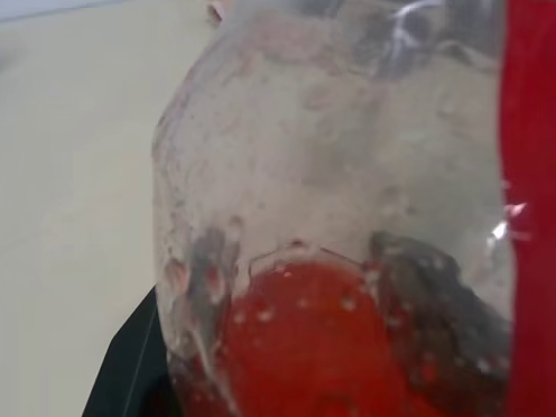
Input: Estimate how far from the lens the spot at pixel 325,322 is.
Output: ~2.4 inches.
Input: Looking at this photo, what's the depth of the red-orange drink at 323,385?
Output: ~2.3 inches.
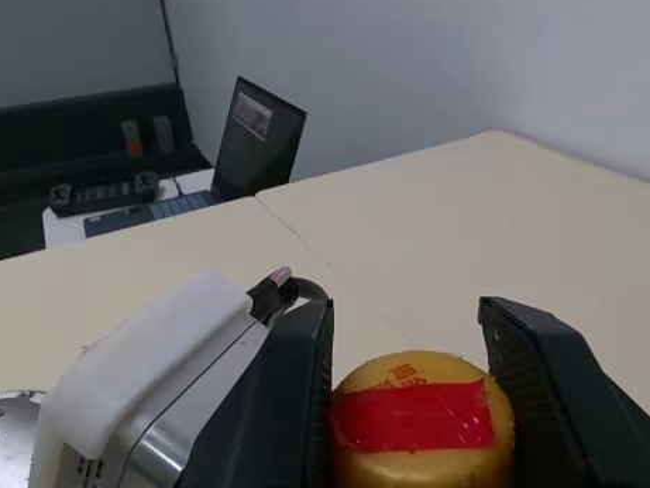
Input: Estimate how far from the lens the yellow cap at 422,481 is.
Output: ~2.7 inches.
Input: Looking at this photo, what's the depth of the spot at pixel 495,279?
Output: ~19.0 inches.
